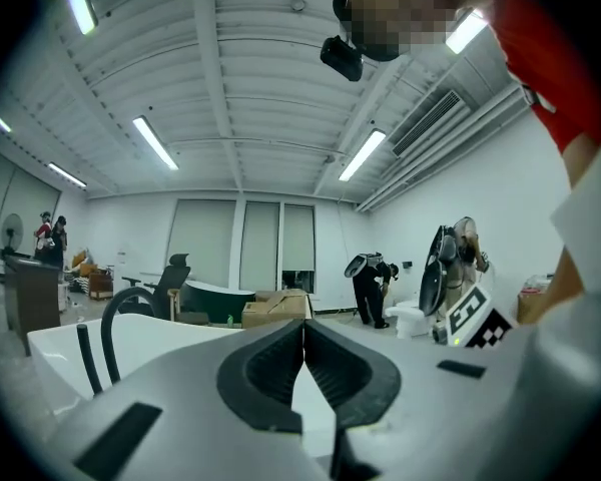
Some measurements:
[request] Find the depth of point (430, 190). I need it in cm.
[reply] 223.5 cm
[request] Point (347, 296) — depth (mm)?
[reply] 3431 mm
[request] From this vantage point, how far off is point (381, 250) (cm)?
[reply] 360.8 cm
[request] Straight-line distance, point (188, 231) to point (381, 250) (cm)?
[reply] 479.9 cm
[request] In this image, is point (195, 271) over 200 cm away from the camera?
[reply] Yes
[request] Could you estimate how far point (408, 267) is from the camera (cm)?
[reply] 270.5 cm
